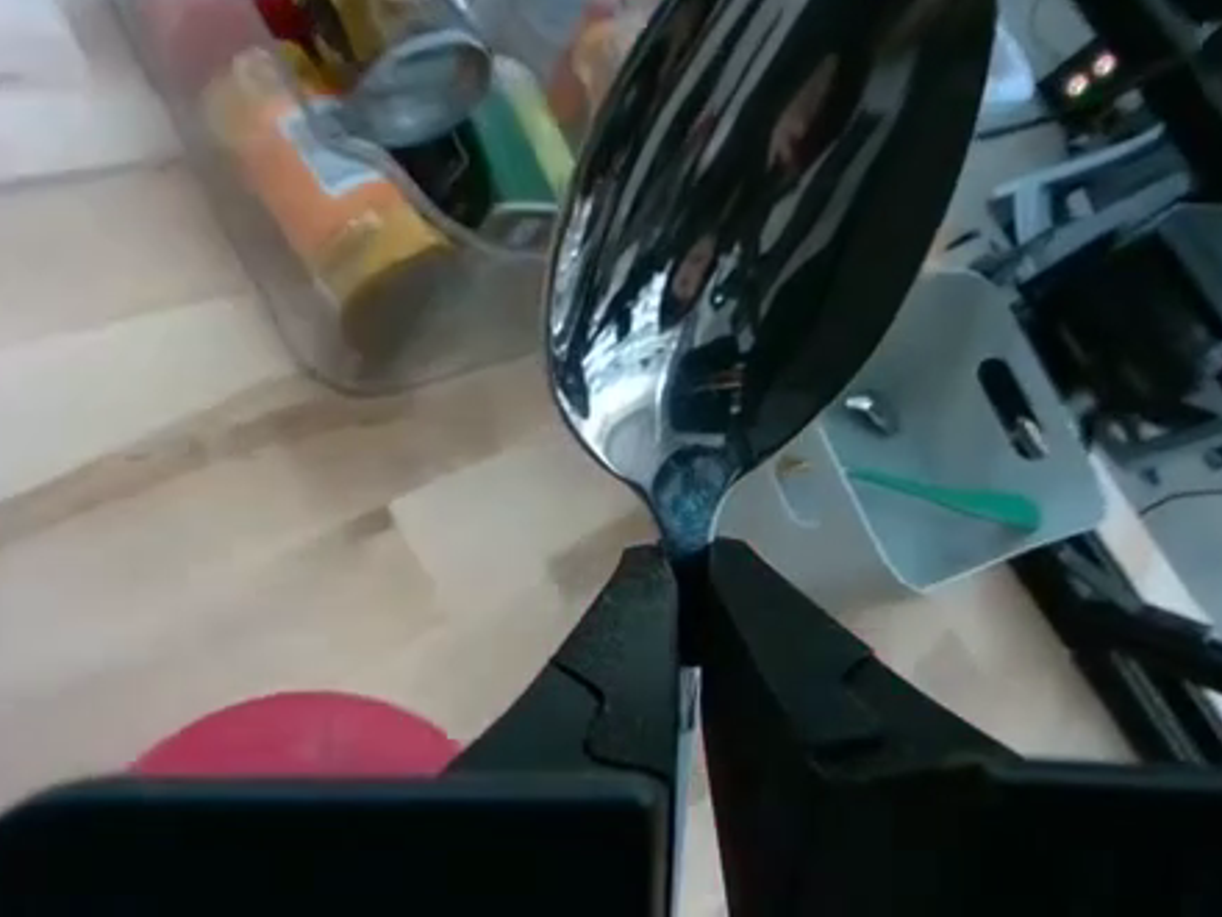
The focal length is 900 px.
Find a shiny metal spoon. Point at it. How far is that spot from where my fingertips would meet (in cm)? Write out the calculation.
Where the fingertips would meet: at (671, 583), depth: about 11.0 cm
Shiny metal spoon: at (767, 168), depth: about 10.1 cm
Forward = object depth - fingertip depth = 10.1 - 11.0 = -0.9 cm
Right of the fingertips: about 1.0 cm
Down from the fingertips: about -4.8 cm
Distance = sqrt(forward^2 + right^2 + down^2) = sqrt((-0.9)^2 + 1.0^2 + (-4.8)^2) = 5.0 cm
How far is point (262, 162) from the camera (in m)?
0.300
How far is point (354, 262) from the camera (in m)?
0.294
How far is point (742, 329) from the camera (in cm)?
10.4
